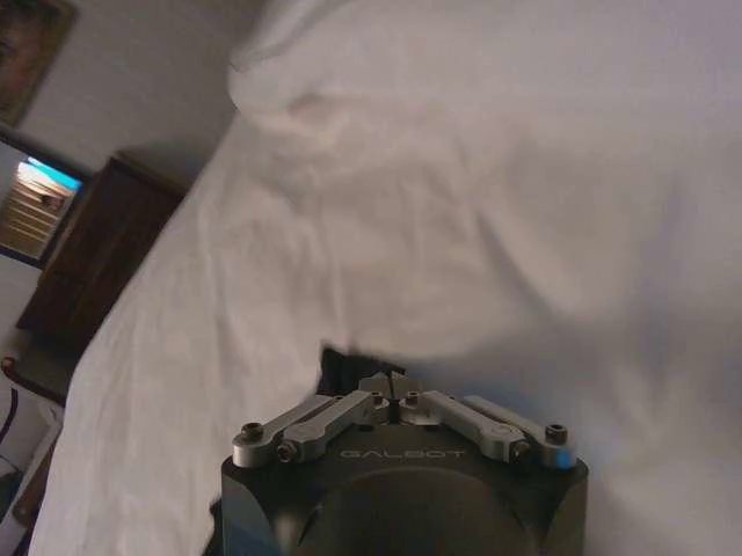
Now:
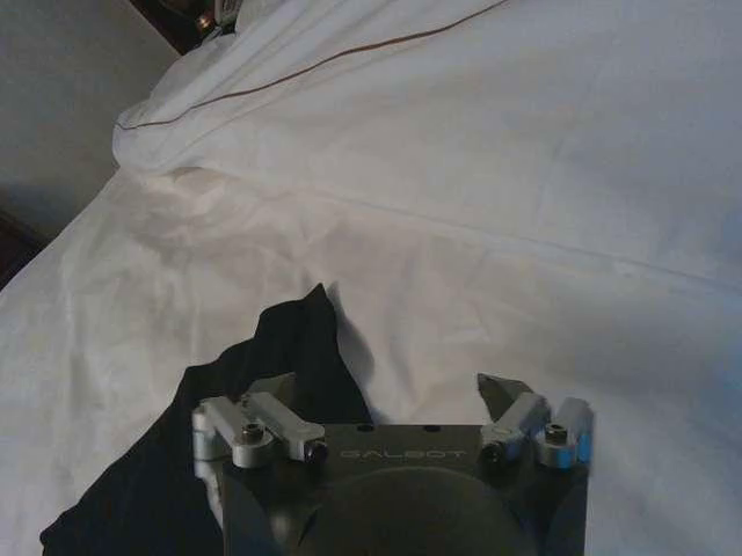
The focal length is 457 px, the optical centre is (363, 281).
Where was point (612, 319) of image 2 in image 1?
out of view
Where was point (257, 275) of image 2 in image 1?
[406, 219]
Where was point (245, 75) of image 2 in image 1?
out of view
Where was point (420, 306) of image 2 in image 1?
[701, 265]
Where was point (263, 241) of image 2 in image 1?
[407, 176]
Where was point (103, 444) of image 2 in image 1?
[255, 415]
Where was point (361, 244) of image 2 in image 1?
[562, 170]
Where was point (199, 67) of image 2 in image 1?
out of view
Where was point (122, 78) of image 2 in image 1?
[230, 19]
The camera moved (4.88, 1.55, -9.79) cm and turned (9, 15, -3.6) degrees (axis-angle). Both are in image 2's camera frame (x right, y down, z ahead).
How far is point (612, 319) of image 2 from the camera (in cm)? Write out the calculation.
In image 1: out of view, so can't triangulate
Estimated depth ~ 23.0 cm
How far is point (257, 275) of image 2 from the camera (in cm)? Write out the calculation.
In image 1: (406, 219)
Lens distortion: small
Without the rotation = (406, 219) rotated by (-9, -15, 3.6) degrees = (287, 290)
Shift in x = 287 - 257 = 30 px
Pixels from centre = 287 - 363 = -76 px
Depth = (focal length * move right - pixels from centre * move ahead) / shift = (457 * 4.88 - (-76) * (-9.79)) / 30 = (2230.16 - 744.04) / 30 = 1486.12 / 30 = 49.5 cm
